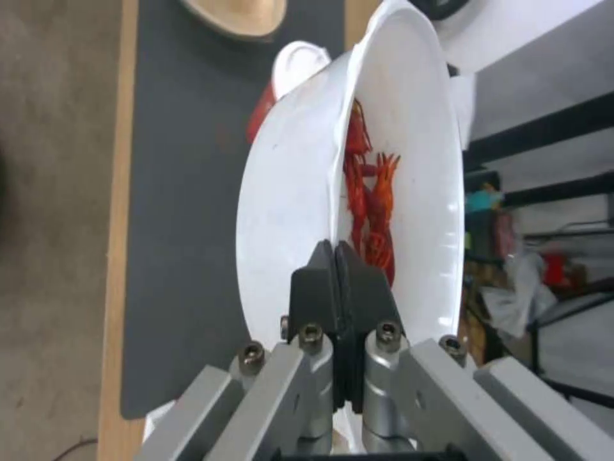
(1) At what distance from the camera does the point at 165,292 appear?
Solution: 48.9 cm
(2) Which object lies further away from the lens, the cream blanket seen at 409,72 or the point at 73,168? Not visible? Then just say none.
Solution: none
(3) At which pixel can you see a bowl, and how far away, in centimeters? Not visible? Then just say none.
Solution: 288,193, 16.9 cm
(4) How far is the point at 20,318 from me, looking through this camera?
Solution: 101.3 cm
